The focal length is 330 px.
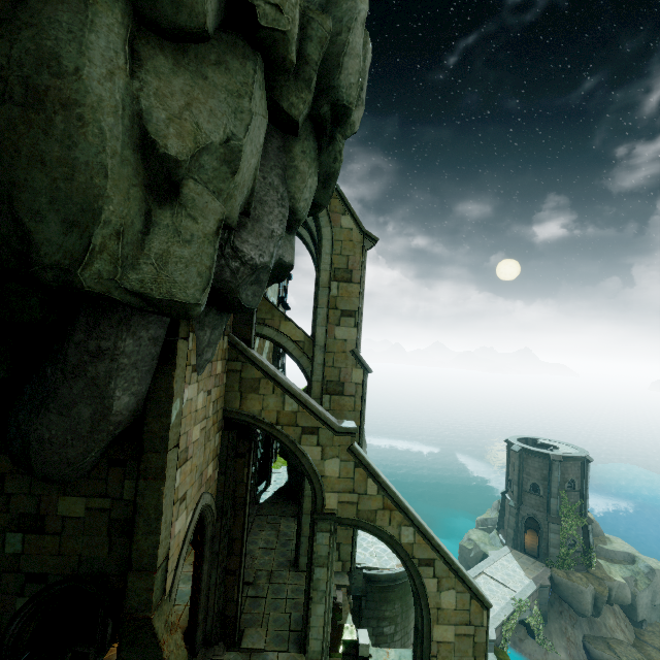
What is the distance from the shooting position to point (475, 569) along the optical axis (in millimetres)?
28328

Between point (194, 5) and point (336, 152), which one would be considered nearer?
point (194, 5)

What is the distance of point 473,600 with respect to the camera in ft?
36.8

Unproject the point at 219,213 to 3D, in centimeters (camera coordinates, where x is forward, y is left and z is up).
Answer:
(637, 214, 224)

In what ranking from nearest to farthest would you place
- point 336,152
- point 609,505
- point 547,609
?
point 336,152 < point 547,609 < point 609,505

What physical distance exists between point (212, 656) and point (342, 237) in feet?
53.7

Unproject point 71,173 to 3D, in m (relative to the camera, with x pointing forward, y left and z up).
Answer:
(4.97, 3.89, 2.35)

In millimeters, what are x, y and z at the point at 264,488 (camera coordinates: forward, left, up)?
(23047, 4573, -11055)

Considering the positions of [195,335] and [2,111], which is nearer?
[2,111]

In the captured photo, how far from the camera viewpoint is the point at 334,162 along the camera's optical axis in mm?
9703

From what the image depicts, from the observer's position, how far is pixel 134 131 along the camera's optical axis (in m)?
5.34

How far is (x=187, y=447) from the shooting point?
314 inches

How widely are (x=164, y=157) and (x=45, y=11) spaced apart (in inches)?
84.2

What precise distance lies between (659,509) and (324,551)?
297ft

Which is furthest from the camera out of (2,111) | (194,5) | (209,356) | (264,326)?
(264,326)

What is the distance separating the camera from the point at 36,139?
4785 millimetres

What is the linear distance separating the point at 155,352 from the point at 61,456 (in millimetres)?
2487

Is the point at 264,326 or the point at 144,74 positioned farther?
the point at 264,326

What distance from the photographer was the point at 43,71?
4.57 metres

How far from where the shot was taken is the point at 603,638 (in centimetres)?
2669

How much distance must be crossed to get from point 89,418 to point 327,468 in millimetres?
7290

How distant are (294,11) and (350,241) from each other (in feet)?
32.2

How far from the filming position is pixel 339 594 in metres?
14.0
